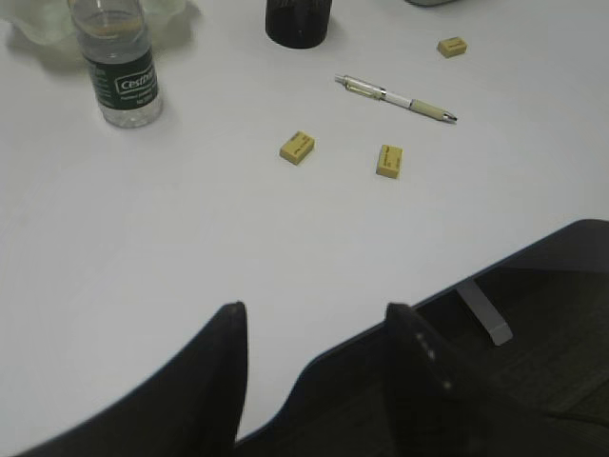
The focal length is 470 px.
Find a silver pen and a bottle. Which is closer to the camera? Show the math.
Silver pen: at (354, 85), depth ~ 52.5 cm
Bottle: at (110, 26), depth ~ 37.4 cm
Comparison: 37.4 < 52.5
Closer to the camera: bottle
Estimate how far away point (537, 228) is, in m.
0.441
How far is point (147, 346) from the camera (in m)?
0.334
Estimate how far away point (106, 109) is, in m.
0.436
